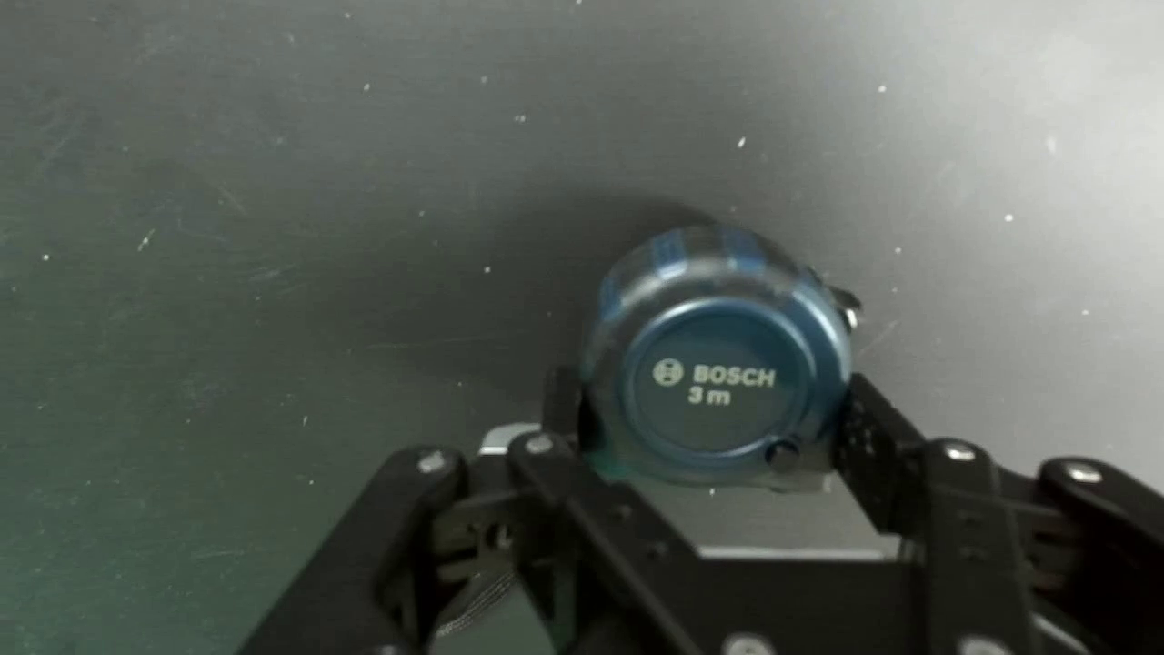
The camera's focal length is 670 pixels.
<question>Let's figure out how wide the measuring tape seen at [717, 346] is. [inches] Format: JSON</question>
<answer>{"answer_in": 2.3}</answer>
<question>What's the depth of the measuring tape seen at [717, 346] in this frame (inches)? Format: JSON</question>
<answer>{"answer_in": 5.6}</answer>
